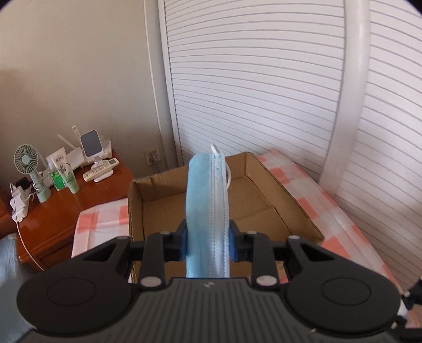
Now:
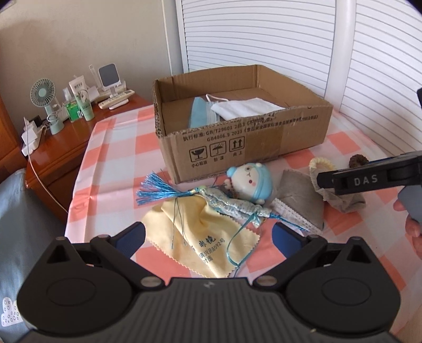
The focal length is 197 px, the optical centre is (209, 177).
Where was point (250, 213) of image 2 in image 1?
out of view
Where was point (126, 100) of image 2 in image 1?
[111, 171]
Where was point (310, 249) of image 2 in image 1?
on the gripper
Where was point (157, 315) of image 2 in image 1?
on the gripper
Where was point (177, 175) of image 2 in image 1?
hidden
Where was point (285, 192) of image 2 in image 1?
hidden
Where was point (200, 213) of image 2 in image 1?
out of view
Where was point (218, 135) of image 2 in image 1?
hidden
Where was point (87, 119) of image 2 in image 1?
[73, 191]
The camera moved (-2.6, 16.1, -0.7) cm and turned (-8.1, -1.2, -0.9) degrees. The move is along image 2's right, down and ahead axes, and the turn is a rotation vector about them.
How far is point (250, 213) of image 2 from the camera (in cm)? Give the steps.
In image 1: out of view, so can't triangulate
Depth by eye ≈ 19.1 cm
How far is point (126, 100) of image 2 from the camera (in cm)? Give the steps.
In image 1: (111, 171)
Lens distortion: too large to triangulate
Depth by eye ≈ 60.9 cm
